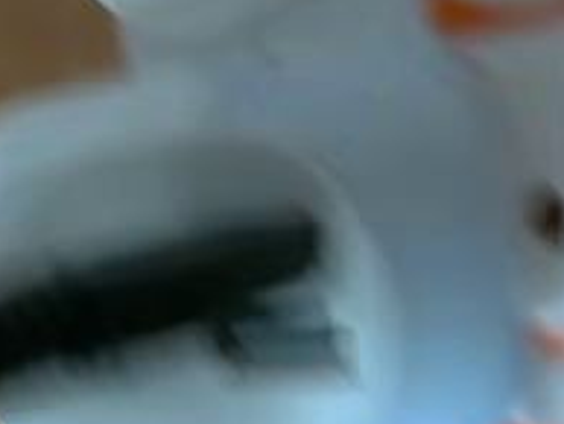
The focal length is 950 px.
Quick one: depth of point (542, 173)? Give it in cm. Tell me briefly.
The depth is 11.7 cm.
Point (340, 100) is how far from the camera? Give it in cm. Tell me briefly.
9.4 cm, roughly.
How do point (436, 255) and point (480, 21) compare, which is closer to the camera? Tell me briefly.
Point (436, 255) is closer to the camera.
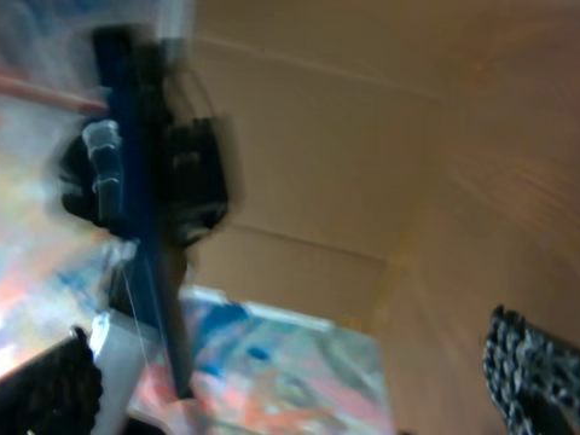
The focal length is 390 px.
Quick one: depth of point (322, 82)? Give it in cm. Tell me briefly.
The depth is 80.6 cm.
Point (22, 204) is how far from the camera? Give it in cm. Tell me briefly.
103.5 cm, roughly.
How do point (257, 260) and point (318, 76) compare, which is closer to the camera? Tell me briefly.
Point (318, 76) is closer to the camera.
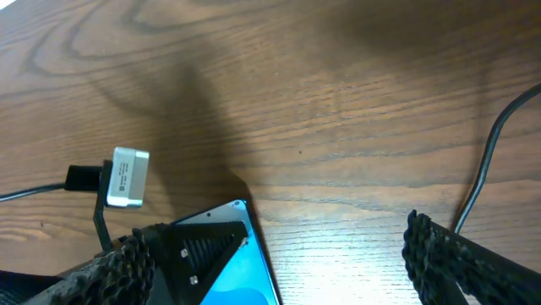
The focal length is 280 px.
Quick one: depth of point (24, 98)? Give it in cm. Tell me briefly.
The depth is 40.1 cm.
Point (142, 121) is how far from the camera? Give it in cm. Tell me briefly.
31.8 cm, roughly.
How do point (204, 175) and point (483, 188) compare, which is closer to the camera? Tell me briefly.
Point (483, 188) is closer to the camera.
